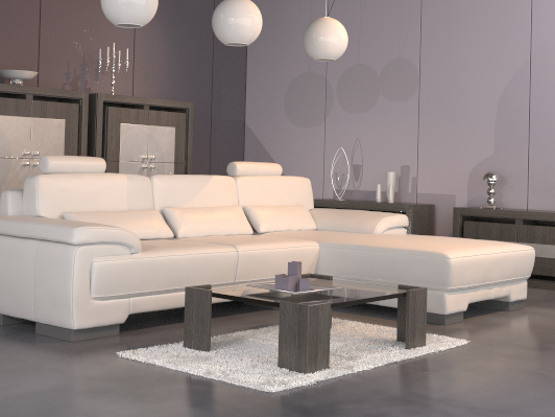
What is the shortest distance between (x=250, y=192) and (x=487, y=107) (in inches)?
96.5

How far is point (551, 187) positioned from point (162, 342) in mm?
3953

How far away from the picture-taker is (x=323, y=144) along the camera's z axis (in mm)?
8571

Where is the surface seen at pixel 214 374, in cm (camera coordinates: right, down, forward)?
(-25, 65, 366)

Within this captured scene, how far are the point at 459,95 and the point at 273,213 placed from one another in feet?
7.91

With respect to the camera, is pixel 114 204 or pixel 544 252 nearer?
pixel 114 204

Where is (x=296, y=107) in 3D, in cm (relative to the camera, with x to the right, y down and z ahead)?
(18, -96, 877)

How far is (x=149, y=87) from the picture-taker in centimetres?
820

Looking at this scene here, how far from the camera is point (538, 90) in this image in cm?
721

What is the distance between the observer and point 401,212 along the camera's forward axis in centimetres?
792

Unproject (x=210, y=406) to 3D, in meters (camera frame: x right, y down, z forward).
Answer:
(-0.23, 0.68, 3.23)

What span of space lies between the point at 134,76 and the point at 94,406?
525cm

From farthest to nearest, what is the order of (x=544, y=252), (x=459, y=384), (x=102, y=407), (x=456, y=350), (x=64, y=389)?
(x=544, y=252) → (x=456, y=350) → (x=459, y=384) → (x=64, y=389) → (x=102, y=407)

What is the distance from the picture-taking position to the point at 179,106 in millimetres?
7953

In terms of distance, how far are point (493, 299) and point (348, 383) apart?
232cm

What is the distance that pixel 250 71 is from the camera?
913 cm

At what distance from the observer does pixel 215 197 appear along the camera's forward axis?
582cm

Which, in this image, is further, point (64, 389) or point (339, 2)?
point (339, 2)

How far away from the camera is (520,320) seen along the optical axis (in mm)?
5338

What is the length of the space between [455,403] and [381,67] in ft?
16.9

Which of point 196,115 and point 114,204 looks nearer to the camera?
point 114,204

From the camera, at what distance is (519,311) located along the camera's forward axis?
5.66 m

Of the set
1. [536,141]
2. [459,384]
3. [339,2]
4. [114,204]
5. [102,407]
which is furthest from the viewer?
[339,2]
